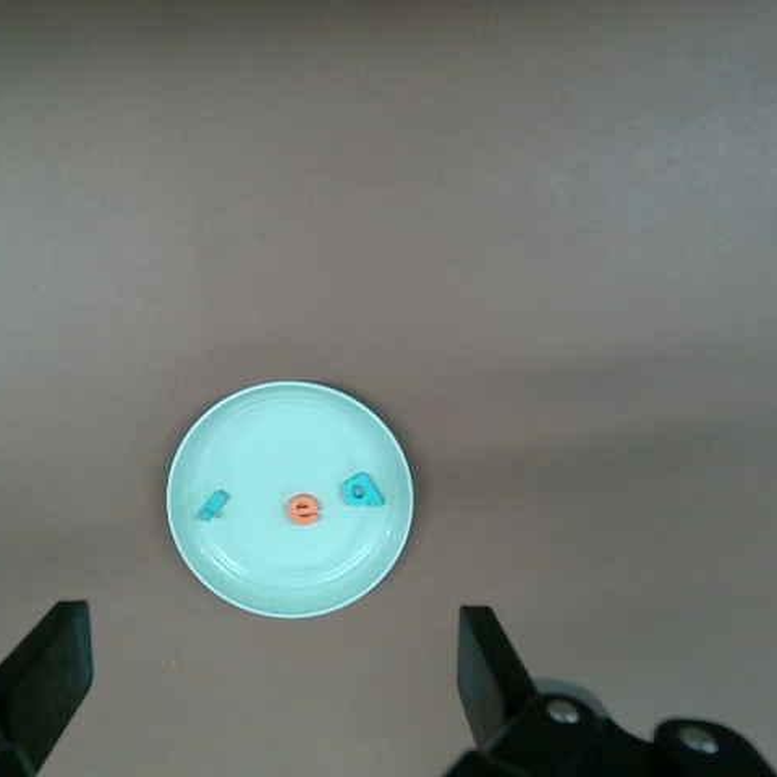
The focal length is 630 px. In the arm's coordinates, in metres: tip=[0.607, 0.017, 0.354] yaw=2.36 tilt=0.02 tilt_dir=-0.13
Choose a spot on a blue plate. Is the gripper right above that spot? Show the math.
Blue plate: pixel (275, 444)
Going straight down, the gripper lands at: (310, 409)
Offset right in the picture ≈ -0.030 m
Offset up in the picture ≈ -0.030 m
Picture right, in the arm's axes = (cos(yaw), sin(yaw)) = (cos(2.36), sin(2.36)) = (-0.710, 0.704)
Picture up, in the arm's axes = (-sin(yaw), cos(yaw)) = (-0.704, -0.710)
Move = offset right × picture right + offset up × picture up = -0.030 × (-0.710, 0.704) + (-0.030) × (-0.704, -0.710) = (0.042, 0.000) m
Goal = tip + move = (0.607, 0.017) + (0.042, 0.000) = (0.649, 0.017) m
Distance to move = √(0.042² + 0.000²) = 0.042 m
Lined up (within 0.02 m)? 0.042 ≥ 0.02, so no
